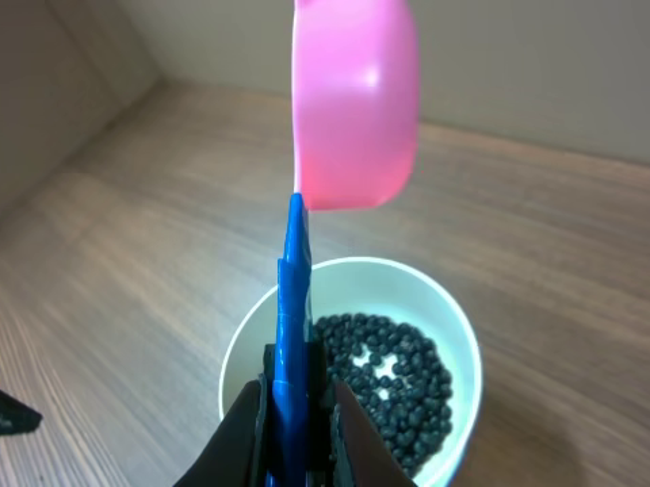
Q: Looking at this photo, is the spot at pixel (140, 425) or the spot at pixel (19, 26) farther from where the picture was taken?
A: The spot at pixel (19, 26)
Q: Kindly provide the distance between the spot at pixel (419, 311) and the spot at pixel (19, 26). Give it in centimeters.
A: 79.6 centimeters
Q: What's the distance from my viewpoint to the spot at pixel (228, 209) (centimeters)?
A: 56.8 centimeters
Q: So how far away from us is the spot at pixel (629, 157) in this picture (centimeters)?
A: 42.5 centimeters
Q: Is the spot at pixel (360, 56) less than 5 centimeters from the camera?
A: No
